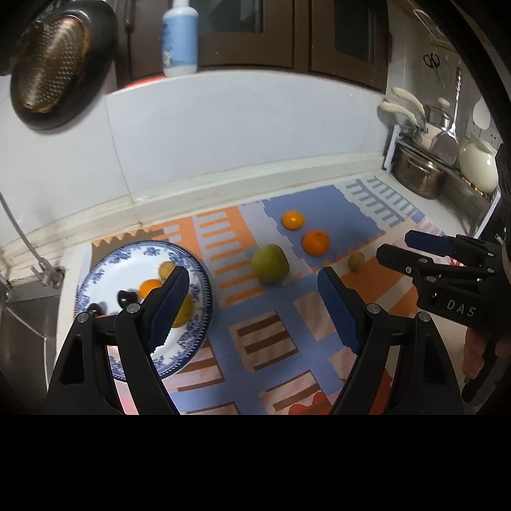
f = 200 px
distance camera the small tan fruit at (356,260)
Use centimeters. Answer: 24.8 cm
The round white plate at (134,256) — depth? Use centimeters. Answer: 26.5 cm
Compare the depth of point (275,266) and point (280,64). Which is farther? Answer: point (280,64)
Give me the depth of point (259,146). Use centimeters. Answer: 36.3 cm
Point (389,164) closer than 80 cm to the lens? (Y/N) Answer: Y
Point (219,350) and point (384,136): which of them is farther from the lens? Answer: point (384,136)
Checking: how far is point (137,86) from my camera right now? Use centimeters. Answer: 20.8 cm
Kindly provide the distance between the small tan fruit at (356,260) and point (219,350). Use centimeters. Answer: 21.4 cm
